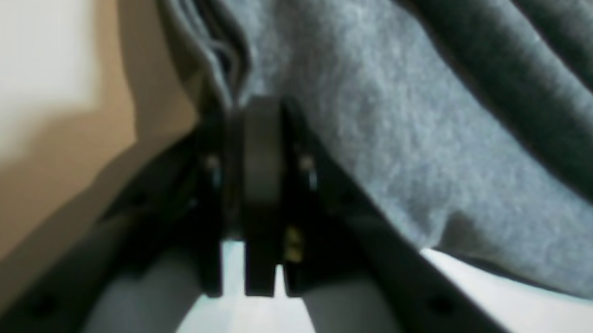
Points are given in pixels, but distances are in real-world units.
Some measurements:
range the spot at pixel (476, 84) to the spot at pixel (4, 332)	6.1 inches
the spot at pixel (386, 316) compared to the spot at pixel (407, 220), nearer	the spot at pixel (386, 316)
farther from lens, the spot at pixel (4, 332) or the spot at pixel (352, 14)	the spot at pixel (352, 14)
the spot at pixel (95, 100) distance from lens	4.7 inches
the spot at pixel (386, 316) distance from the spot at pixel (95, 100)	3.7 inches
